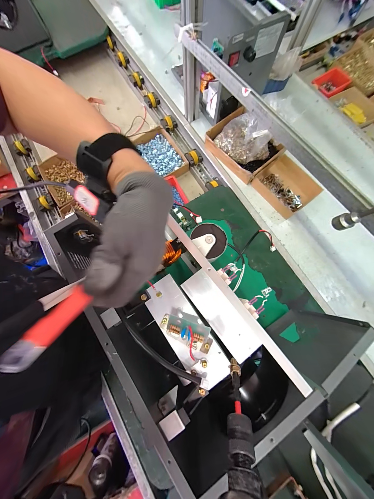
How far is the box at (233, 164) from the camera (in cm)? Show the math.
Edge pixels: (219, 121), (265, 167)
Actual size ≈ 21.1 cm
Size in the image = √((265 - 219)² + (167 - 121)²) = 65 px
Focal length ≈ 170 px
Depth = focal length · actual size / size in the image = 170 · 21.1 / 65 = 55.2 cm
